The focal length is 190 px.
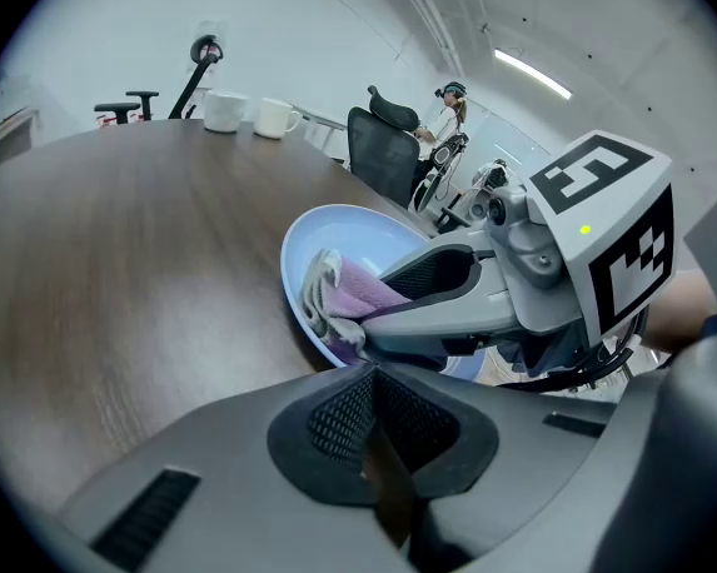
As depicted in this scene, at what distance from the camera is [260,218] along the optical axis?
0.677 ft

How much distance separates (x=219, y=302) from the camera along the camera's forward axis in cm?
13.1

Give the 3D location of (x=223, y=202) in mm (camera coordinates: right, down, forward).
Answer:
(-167, -100, 193)

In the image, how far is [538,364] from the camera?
0.234ft

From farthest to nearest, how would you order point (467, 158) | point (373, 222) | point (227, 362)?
1. point (467, 158)
2. point (373, 222)
3. point (227, 362)

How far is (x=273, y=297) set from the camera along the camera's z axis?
156 mm

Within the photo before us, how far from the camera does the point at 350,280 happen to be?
0.418 feet

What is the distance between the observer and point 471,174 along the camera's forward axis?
3.18 meters

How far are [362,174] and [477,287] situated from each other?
852 mm

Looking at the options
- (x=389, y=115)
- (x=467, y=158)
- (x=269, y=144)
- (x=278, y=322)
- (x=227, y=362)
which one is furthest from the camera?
(x=467, y=158)

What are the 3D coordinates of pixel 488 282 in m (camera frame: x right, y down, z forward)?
(0.071, -0.002, 0.090)

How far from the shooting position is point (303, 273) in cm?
16.9

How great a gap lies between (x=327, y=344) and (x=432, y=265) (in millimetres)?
100

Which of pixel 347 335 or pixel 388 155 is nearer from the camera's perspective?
pixel 347 335

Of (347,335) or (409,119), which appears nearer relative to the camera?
(347,335)

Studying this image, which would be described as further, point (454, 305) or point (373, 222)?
point (373, 222)

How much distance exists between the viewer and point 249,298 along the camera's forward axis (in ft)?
0.48

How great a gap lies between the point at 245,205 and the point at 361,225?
6.14 inches

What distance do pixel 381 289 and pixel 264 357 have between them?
0.317ft

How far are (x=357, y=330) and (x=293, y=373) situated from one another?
57mm

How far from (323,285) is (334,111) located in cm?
332.9

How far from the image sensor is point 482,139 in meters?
2.79

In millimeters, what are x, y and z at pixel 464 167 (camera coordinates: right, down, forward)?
(2210, -2506, 3179)
